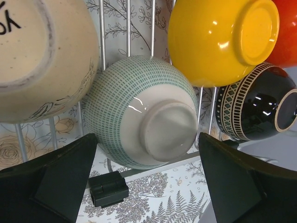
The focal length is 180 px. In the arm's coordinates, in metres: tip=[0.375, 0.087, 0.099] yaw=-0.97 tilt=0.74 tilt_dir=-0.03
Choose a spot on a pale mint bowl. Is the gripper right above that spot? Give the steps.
Pale mint bowl: at (139, 116)
Going straight down, the gripper lands at: (147, 136)
Error right in the image ~ -0.011 m
Error up in the image ~ 0.022 m
Image right, in the arm's axes = (cos(yaw), sin(yaw)) = (cos(-0.97), sin(-0.97)) = (0.565, -0.825)
Image up, in the arm's axes = (-sin(yaw), cos(yaw)) = (0.825, 0.565)
Move = error right * image right + error up * image up = -0.011 * (0.565, -0.825) + 0.022 * (0.825, 0.565) = (0.012, 0.022) m
Goal = tip + move = (0.375, 0.087) + (0.012, 0.022) = (0.387, 0.109) m
Distance to move = sqrt(0.012**2 + 0.022**2) = 0.025 m
Lined up (within 0.02 m)? 0.025 >= 0.02, so no
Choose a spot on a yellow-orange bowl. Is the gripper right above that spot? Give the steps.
Yellow-orange bowl: at (218, 42)
Going straight down, the gripper lands at: (147, 136)
Error right in the image ~ 0.065 m
Error up in the image ~ 0.075 m
Image right, in the arm's axes = (cos(yaw), sin(yaw)) = (cos(-0.97), sin(-0.97)) = (0.565, -0.825)
Image up, in the arm's axes = (-sin(yaw), cos(yaw)) = (0.825, 0.565)
Move = error right * image right + error up * image up = 0.065 * (0.565, -0.825) + 0.075 * (0.825, 0.565) = (0.099, -0.011) m
Goal = tip + move = (0.375, 0.087) + (0.099, -0.011) = (0.474, 0.076) m
Distance to move = sqrt(0.099**2 + (-0.011)**2) = 0.100 m
Lined up (within 0.02 m)? 0.100 >= 0.02, so no
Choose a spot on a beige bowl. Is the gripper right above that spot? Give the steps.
Beige bowl: at (42, 60)
Going straight down, the gripper lands at: (147, 136)
Error right in the image ~ -0.066 m
Error up in the image ~ 0.061 m
Image right, in the arm's axes = (cos(yaw), sin(yaw)) = (cos(-0.97), sin(-0.97)) = (0.565, -0.825)
Image up, in the arm's axes = (-sin(yaw), cos(yaw)) = (0.825, 0.565)
Move = error right * image right + error up * image up = -0.066 * (0.565, -0.825) + 0.061 * (0.825, 0.565) = (0.013, 0.089) m
Goal = tip + move = (0.375, 0.087) + (0.013, 0.089) = (0.388, 0.176) m
Distance to move = sqrt(0.013**2 + 0.089**2) = 0.090 m
Lined up (within 0.02 m)? 0.090 >= 0.02, so no
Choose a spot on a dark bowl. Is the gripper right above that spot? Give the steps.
Dark bowl: at (253, 109)
Going straight down, the gripper lands at: (147, 136)
Error right in the image ~ 0.138 m
Error up in the image ~ 0.006 m
Image right, in the arm's axes = (cos(yaw), sin(yaw)) = (cos(-0.97), sin(-0.97)) = (0.565, -0.825)
Image up, in the arm's axes = (-sin(yaw), cos(yaw)) = (0.825, 0.565)
Move = error right * image right + error up * image up = 0.138 * (0.565, -0.825) + 0.006 * (0.825, 0.565) = (0.083, -0.110) m
Goal = tip + move = (0.375, 0.087) + (0.083, -0.110) = (0.458, -0.023) m
Distance to move = sqrt(0.083**2 + (-0.110)**2) = 0.138 m
Lined up (within 0.02 m)? 0.138 >= 0.02, so no
